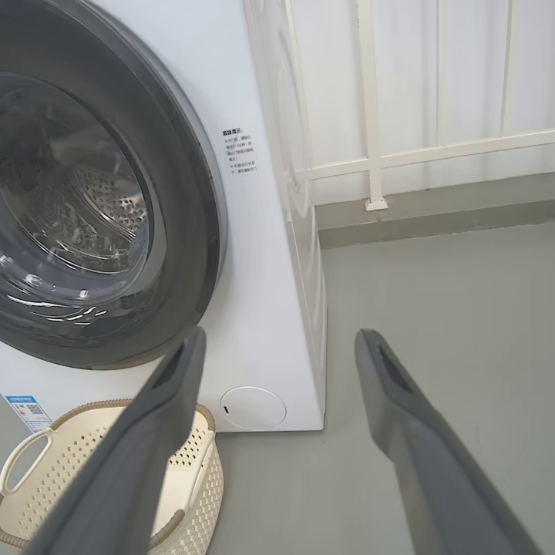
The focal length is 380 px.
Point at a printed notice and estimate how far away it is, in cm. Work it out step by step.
Pixel: (240, 149)
Edge pixels: (235, 128), (243, 172)
Apparent size = √((243 - 235)² + (172 - 128)²) = 45 px
Real size ≈ 4.6 cm
Depth = focal length × real size / apparent size = 380 × 4.6 / 45 = 38.8 cm
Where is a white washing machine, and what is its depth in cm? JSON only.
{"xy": [62, 136], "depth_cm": 45.4}
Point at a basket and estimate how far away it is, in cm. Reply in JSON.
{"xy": [192, 492], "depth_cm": 42.8}
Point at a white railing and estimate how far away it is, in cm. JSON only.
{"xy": [377, 160], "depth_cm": 114.1}
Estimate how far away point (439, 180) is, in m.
1.237
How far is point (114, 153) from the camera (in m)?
0.451
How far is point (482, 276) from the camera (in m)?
0.923
